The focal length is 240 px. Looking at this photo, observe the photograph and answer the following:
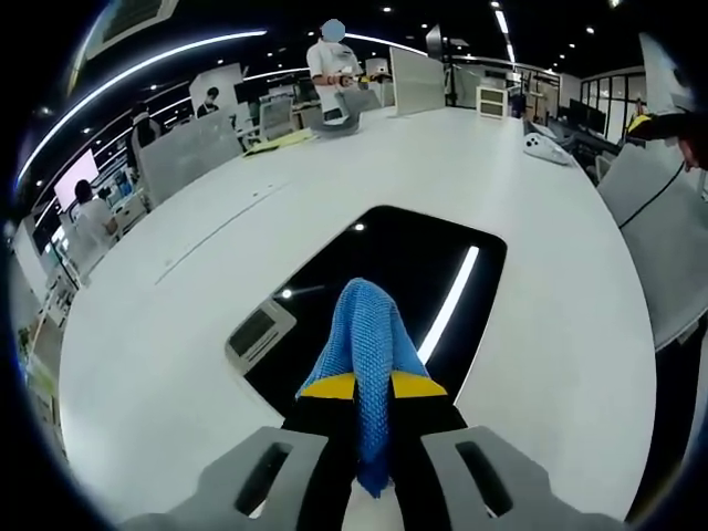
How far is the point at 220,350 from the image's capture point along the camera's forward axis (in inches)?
6.12

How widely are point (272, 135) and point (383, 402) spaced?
9.111 ft

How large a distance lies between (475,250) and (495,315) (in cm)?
6.9

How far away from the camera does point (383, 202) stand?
0.943 feet

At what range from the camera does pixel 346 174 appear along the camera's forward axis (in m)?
0.381

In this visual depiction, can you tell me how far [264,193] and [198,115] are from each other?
161.22 inches

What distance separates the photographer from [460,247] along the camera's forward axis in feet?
0.666

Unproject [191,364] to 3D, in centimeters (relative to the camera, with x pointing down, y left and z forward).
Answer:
(8.0, 15.0, 14.5)

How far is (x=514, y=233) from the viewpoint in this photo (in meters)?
0.217

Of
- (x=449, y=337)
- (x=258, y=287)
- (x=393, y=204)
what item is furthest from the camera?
(x=393, y=204)

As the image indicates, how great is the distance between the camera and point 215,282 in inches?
8.51

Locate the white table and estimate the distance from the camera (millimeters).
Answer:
[531, 210], 249 millimeters

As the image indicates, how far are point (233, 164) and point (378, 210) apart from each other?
2.321 feet

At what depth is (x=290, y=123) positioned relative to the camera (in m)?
2.282

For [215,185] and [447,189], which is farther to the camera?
[215,185]

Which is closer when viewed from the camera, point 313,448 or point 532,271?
point 313,448

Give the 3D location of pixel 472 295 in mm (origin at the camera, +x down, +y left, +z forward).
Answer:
(19, -80, 163)

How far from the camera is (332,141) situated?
0.621 meters
